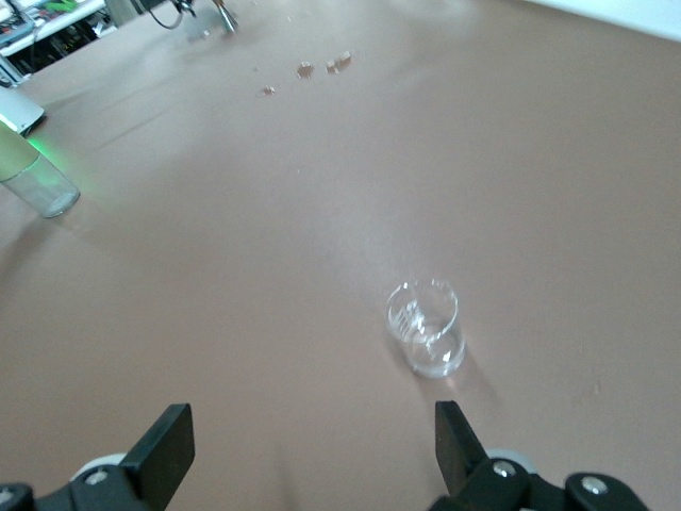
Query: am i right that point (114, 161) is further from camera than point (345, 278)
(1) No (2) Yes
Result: (2) Yes
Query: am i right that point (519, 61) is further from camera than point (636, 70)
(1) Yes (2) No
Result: (1) Yes
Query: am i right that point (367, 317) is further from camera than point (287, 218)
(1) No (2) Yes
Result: (1) No
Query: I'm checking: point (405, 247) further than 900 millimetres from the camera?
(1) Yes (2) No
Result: (2) No
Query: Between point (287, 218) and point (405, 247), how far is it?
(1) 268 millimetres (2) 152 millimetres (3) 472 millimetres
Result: (2) 152 millimetres
